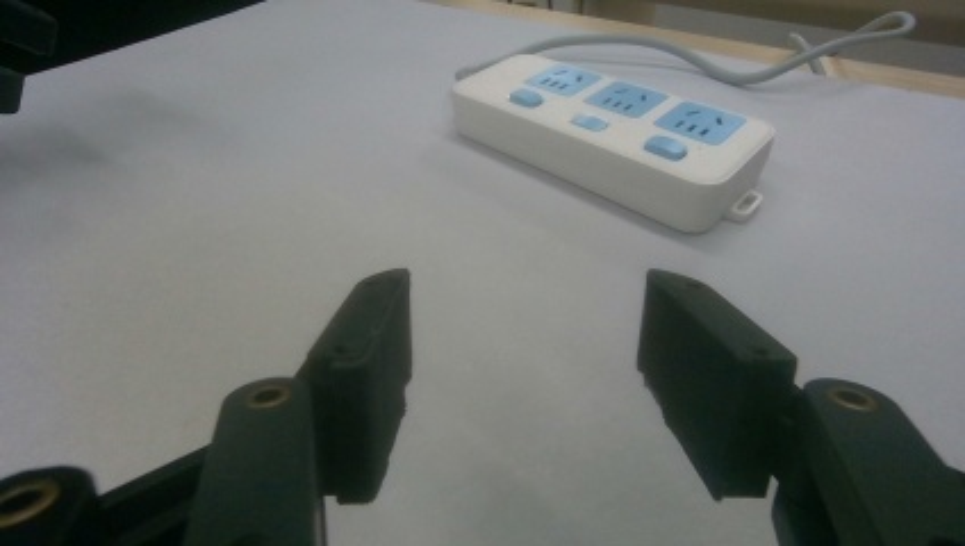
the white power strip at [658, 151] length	17 centimeters.
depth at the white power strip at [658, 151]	22 centimeters.
